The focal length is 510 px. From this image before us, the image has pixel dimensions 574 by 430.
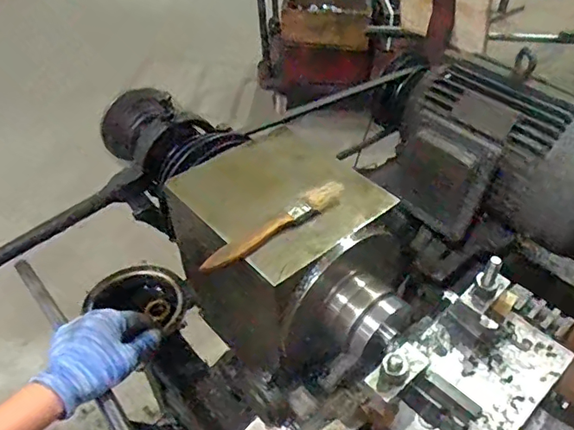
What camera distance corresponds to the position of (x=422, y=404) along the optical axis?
1.405 ft

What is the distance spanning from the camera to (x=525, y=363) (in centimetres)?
45.1

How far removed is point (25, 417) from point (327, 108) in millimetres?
516

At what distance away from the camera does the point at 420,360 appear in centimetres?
41.7

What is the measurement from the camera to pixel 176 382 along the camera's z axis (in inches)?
26.53

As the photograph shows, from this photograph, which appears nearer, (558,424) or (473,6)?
(558,424)

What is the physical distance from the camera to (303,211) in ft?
1.490

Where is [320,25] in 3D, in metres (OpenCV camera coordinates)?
(0.147, -0.827, 2.215)

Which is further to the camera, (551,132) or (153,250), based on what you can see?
(153,250)

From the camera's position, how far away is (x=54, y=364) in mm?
480

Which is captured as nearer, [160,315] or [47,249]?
[47,249]

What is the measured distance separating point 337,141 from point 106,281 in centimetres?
38.3

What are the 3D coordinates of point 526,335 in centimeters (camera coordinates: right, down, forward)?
(22.7, 11.5, 47.1)

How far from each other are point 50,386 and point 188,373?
0.239 metres

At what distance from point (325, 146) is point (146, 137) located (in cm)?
26.1

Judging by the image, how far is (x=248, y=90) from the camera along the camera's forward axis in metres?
2.524

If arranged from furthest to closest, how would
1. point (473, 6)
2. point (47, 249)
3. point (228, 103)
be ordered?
point (228, 103), point (473, 6), point (47, 249)

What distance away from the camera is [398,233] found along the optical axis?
2.299 feet

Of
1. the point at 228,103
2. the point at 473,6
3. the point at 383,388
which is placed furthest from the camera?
the point at 228,103

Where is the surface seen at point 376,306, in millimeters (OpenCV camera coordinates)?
(78, 80, 441)

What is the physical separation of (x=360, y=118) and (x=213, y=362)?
0.412 meters

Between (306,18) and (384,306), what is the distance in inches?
76.36

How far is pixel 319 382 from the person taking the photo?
0.527m
